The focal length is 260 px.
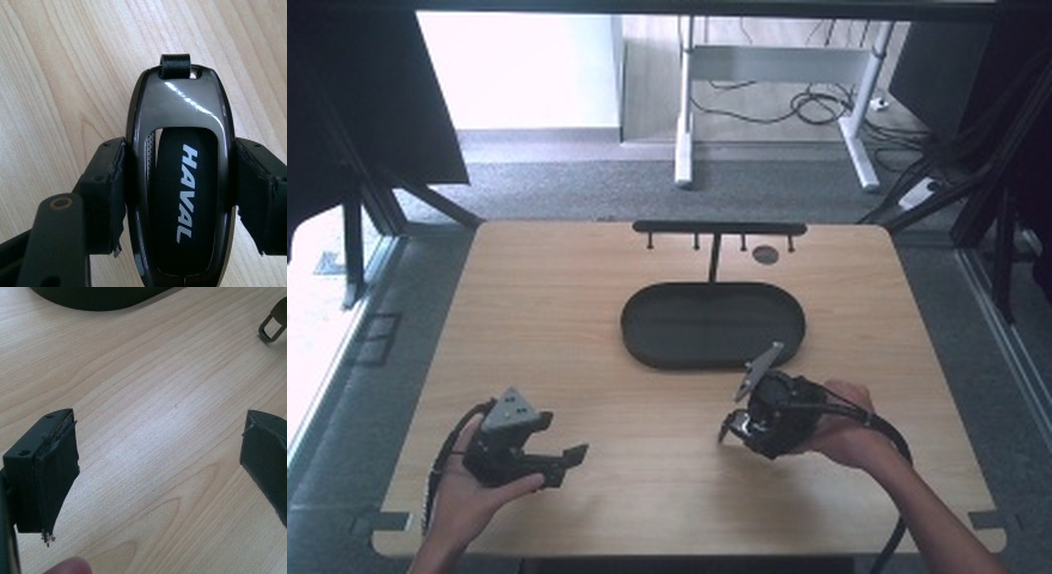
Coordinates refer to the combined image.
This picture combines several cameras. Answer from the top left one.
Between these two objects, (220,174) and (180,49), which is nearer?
(220,174)

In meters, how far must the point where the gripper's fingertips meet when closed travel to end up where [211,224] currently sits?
0.035

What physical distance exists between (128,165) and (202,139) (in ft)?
0.085

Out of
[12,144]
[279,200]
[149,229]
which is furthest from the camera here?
[12,144]

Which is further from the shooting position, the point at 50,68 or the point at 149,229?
the point at 50,68

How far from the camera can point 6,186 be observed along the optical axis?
0.545 feet

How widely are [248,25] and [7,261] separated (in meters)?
0.181

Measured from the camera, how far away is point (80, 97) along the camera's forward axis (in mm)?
167

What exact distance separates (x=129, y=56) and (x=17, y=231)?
0.131 meters

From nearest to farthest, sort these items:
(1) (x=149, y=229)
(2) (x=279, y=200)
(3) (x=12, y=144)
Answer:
(2) (x=279, y=200)
(1) (x=149, y=229)
(3) (x=12, y=144)

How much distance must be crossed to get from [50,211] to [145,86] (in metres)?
0.046

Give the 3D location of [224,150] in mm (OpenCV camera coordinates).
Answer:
(26, 2, 82)

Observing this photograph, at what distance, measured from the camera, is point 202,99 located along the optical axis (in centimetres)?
8.2

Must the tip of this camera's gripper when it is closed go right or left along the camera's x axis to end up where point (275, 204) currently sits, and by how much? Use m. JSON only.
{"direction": "right", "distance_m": 0.019}

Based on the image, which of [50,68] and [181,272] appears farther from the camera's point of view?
[50,68]

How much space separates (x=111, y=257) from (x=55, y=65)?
0.127 metres

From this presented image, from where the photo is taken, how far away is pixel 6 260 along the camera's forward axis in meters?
0.063

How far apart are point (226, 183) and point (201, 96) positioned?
1.16 inches

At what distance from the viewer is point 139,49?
0.168 m

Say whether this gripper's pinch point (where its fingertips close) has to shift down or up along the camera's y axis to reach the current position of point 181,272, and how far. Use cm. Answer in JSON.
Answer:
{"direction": "down", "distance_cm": 3.7}

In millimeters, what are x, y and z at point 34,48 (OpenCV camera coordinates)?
(-69, -60, 167)

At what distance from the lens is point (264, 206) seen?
68mm

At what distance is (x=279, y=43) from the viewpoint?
16.9 centimetres

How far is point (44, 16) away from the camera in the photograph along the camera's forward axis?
0.550 ft

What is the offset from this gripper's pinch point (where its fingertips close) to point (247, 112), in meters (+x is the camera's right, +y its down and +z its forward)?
(0.053, -0.027, 0.056)

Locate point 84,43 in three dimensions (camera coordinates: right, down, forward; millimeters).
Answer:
(-37, -64, 168)

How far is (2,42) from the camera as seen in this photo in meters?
0.167
